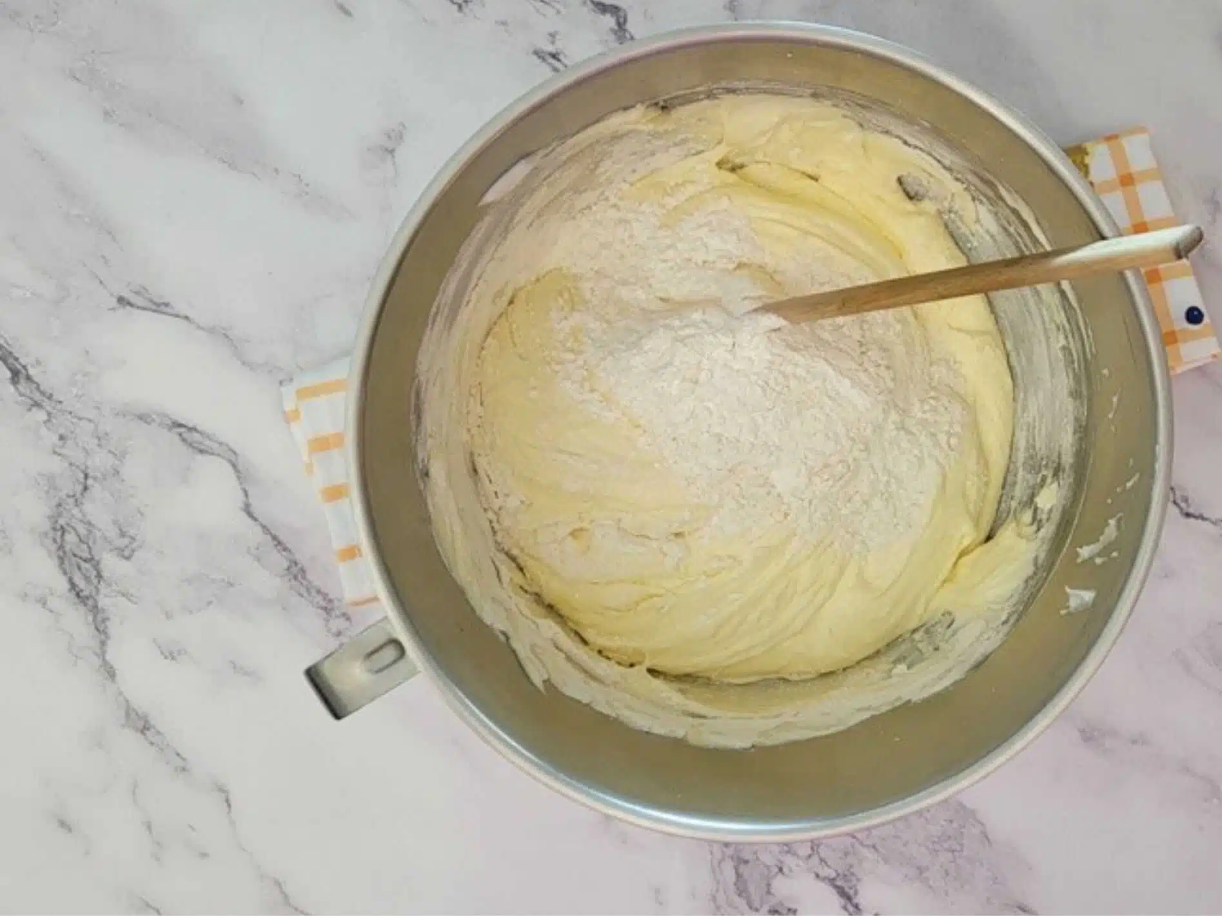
For the checkered kitchen towel at (1101, 169) versus the wooden spoon, the deeper object is the checkered kitchen towel.
A straight line from the stainless steel mixing bowl at (878, 743) to the checkered kitchen towel at (1101, 169) would be 21.6 cm long.
The stainless steel mixing bowl has a width of 23.4 cm.
The bowl rim is roughly 23.0 cm across.
